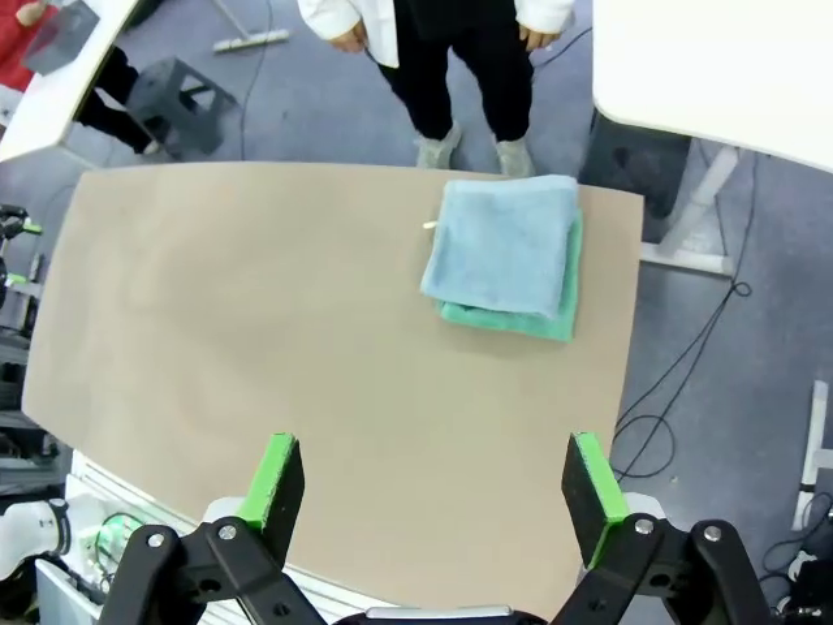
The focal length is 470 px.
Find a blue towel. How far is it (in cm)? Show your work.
Position in the image: (503, 245)
Endpoints: (437, 226), (567, 250)
Size in the image = √((567 − 437)² + (250 − 226)²) = 132 px
Physical size ≈ 16.9 cm
Distance = focal length × physical size / size in the image = 470 × 16.9 / 132 = 60.2 cm
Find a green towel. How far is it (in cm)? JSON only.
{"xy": [562, 305], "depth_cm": 55.9}
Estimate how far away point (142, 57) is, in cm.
237.2
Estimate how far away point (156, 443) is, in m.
0.696
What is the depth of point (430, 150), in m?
1.532
